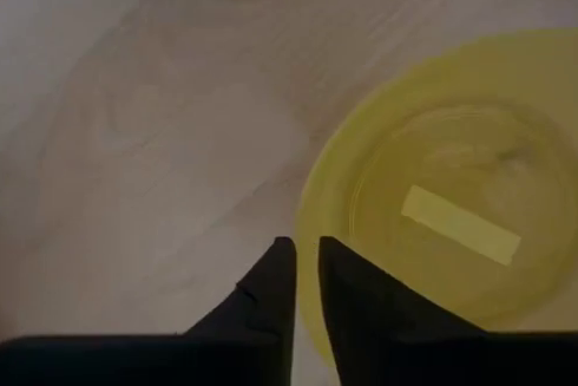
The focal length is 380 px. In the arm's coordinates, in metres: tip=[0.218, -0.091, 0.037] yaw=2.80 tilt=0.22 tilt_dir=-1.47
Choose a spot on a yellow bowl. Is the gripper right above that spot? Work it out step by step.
Yellow bowl: pixel (460, 195)
Spot straight below the gripper: (310, 218)
Error right in the picture ≈ 0.056 m
Error up in the picture ≈ 0.009 m
Picture right, in the arm's axes = (cos(yaw), sin(yaw)) = (cos(2.80), sin(2.80)) = (-0.942, 0.335)
Picture up, in the arm's axes = (-sin(yaw), cos(yaw)) = (-0.335, -0.942)
Move = error right × picture right + error up × picture up = 0.056 × (-0.942, 0.335) + 0.009 × (-0.335, -0.942) = (-0.056, 0.010) m
Target = tip + move = (0.218, -0.091) + (-0.056, 0.010) = (0.162, -0.081) m
Length of the move = √((-0.056)² + 0.010²) = 0.057 m
Lined up (within 0.02 m)? 0.057 ≥ 0.02, so no
